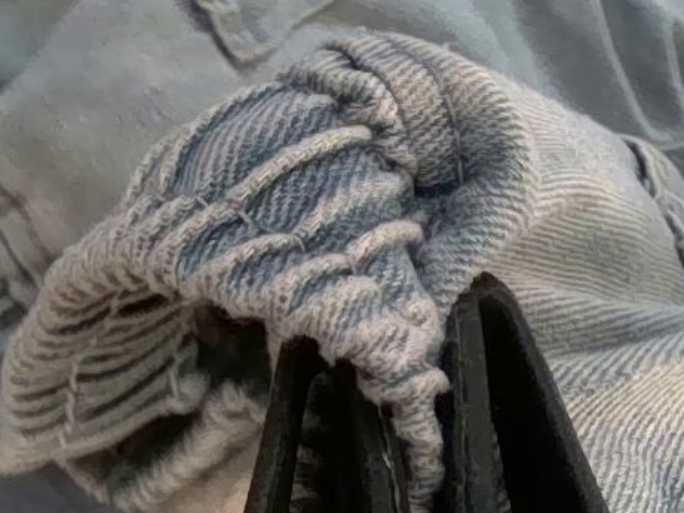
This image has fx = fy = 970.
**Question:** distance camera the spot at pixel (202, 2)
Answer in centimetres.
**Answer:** 25.0

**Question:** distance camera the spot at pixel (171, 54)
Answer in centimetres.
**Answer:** 24.4

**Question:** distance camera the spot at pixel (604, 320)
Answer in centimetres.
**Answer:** 15.2

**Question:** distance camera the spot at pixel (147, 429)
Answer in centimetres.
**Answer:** 16.4

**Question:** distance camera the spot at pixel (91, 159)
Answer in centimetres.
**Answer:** 22.4

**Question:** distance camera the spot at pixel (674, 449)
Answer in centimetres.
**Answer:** 14.5

